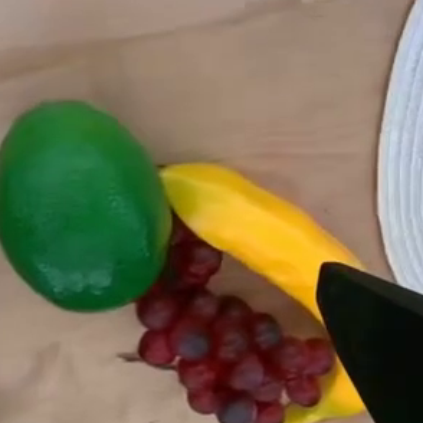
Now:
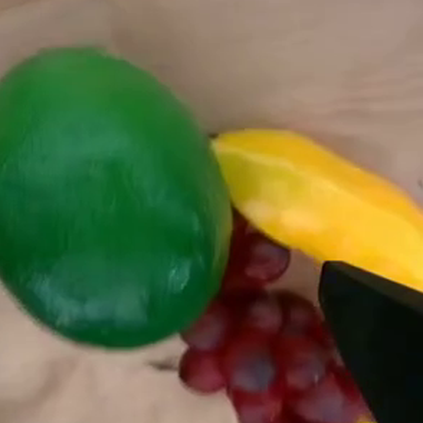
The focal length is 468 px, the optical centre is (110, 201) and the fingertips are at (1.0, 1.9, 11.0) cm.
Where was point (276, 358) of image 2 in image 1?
[211, 337]
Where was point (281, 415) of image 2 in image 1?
[215, 383]
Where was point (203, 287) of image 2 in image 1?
[149, 266]
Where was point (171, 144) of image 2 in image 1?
[126, 165]
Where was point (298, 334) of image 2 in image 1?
[229, 320]
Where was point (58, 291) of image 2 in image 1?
[50, 267]
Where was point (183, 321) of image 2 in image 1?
[135, 290]
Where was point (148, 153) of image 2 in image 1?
[111, 170]
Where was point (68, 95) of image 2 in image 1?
[60, 131]
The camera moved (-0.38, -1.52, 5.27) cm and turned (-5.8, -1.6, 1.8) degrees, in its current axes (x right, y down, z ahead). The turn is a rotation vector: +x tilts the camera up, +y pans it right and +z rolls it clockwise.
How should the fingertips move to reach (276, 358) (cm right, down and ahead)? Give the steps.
Same point in image 1: (211, 337)
Lens distortion: small
With the camera's turn undone = (211, 337) rotated by (5.8, 1.6, -1.8) degrees = (226, 284)
Parallax in y = 284 - 358 = -74 px
Pixels from centre = 284 - 201 = 83 px
Depth = (focal length × move down - pixels from centre × move ahead) / parallax = (468 × (-1.52) - 83 × 5.27) / (-74) = (-711.36 - 437.41) / (-74) = -1148.77 / (-74) = 15.5 cm
Right of the camera = (x - centre x) × depth / focal length = (276 - 110) × 15.5 / 468 = 5.5 cm
Down from the camera = (y - centre y) × depth / focal length = (358 - 201) × 15.5 / 468 = 5.2 cm
From the fingertips = (right, down, depth) - fingertips = (5.5, 5.2, 15.5) - (1.0, 1.9, 11.0) = (4.5, 3.3, 4.5) cm
Between the fingers? no
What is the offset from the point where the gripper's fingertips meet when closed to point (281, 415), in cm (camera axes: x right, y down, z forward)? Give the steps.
Same point in image 1: (215, 383)
Lens distortion: small
With the camera's turn undone = (215, 383) rotated by (5.8, 1.6, -1.8) degrees = (230, 328)
Parallax in y = 328 - 415 = -87 px
Pixels from centre = 328 - 201 = 127 px
Depth = (focal length × move down - pixels from centre × move ahead) / parallax = (468 × (-1.52) - 127 × 5.27) / (-87) = (-711.36 - 669.29) / (-87) = -1380.65 / (-87) = 15.9 cm
Right of the camera = (x - centre x) × depth / focal length = (281 - 110) × 15.9 / 468 = 5.8 cm
Down from the camera = (y - centre y) × depth / focal length = (415 - 201) × 15.9 / 468 = 7.3 cm
From the fingertips = (right, down, depth) - fingertips = (5.8, 7.3, 15.9) - (1.0, 1.9, 11.0) = (4.8, 5.4, 4.9) cm
Between the fingers? no
